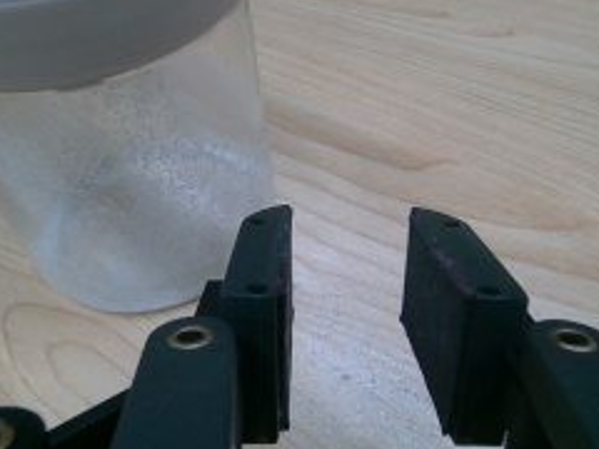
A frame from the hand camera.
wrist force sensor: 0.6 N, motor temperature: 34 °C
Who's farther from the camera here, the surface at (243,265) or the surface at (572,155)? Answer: The surface at (572,155)
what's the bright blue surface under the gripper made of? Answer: the surface isn't blue, it's a pale tan with a wood grain look.
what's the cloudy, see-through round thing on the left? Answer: it's a frosted container with a lid on it.
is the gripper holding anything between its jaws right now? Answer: no, the jaws are open with nothing between them.
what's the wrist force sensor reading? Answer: 0.6 N
